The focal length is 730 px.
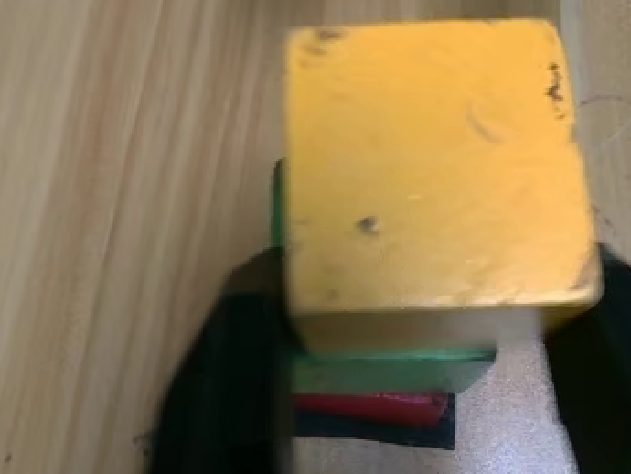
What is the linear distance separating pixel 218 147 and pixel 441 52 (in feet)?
0.42

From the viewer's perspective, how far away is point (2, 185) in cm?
22.0

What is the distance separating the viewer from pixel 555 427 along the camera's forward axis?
19.6 cm

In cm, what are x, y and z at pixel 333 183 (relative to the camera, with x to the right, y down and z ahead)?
(0.3, -0.7, 10.1)

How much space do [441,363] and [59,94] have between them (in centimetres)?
16.4

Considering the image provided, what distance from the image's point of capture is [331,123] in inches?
4.05

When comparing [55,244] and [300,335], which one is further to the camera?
[55,244]

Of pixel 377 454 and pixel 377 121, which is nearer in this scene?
pixel 377 121

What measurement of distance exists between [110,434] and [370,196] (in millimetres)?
133

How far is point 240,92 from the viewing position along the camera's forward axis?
0.755 feet

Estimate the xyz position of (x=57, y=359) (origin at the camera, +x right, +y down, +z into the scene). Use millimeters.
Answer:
(-73, 35, 205)

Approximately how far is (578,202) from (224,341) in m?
0.05

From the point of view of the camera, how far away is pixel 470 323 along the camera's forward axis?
102 mm

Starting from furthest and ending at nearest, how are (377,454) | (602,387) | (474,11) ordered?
(474,11), (377,454), (602,387)

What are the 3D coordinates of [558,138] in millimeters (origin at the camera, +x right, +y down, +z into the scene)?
(34, -14, 100)

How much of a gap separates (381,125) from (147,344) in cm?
12.8

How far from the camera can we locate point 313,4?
0.24 metres

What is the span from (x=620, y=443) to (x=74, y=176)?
17.7cm

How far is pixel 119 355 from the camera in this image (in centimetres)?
20.6

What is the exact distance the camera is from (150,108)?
8.97 inches

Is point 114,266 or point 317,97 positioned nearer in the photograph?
point 317,97

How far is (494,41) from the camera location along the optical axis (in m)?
0.10

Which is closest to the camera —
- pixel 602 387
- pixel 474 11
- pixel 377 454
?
pixel 602 387
